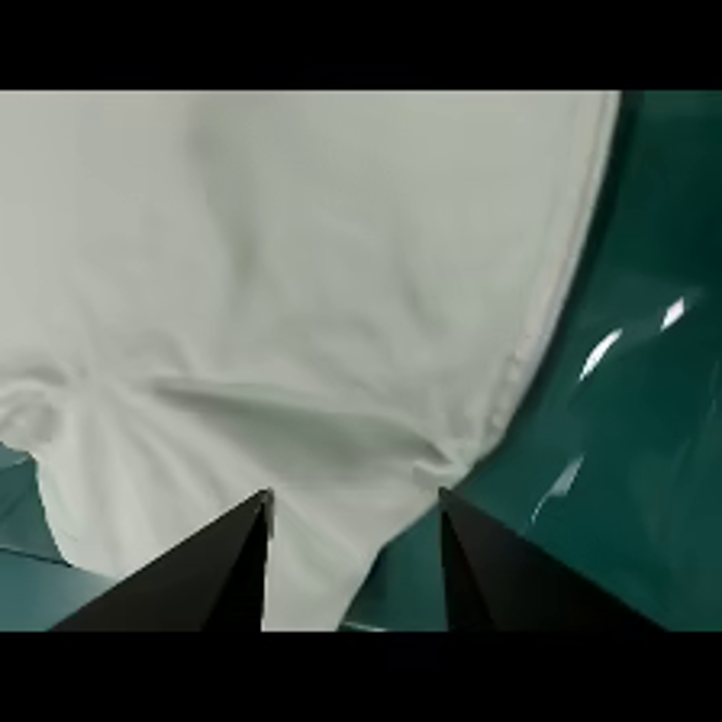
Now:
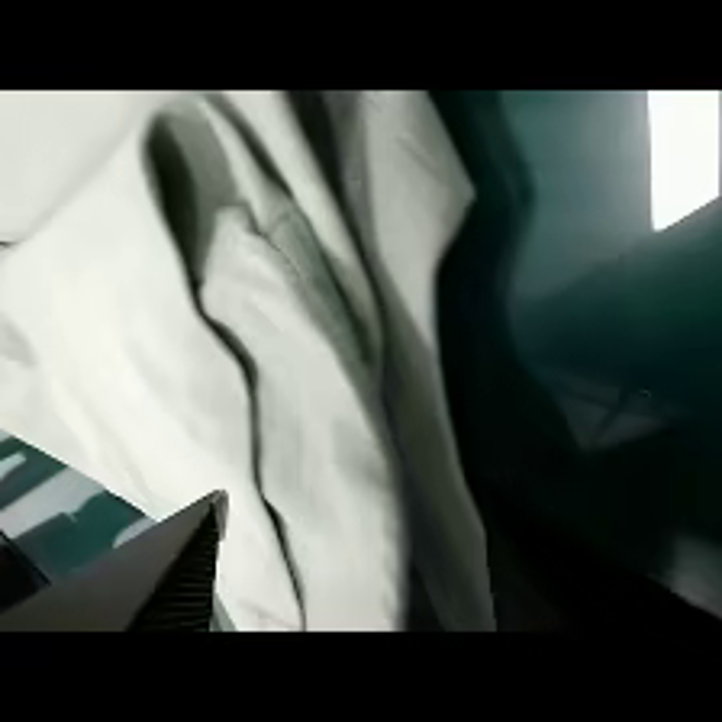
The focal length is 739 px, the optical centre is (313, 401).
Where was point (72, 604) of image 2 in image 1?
on the gripper
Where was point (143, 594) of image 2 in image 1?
on the gripper
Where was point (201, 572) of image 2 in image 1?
on the gripper
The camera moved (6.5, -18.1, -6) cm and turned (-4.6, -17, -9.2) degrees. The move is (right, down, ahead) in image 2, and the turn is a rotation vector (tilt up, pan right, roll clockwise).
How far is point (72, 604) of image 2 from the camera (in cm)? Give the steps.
In image 1: it moves with the camera, so can't triangulate
Estimated depth ≈ 11.3 cm
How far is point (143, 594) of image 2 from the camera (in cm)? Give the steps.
In image 1: it moves with the camera, so can't triangulate
Estimated depth ≈ 12.1 cm
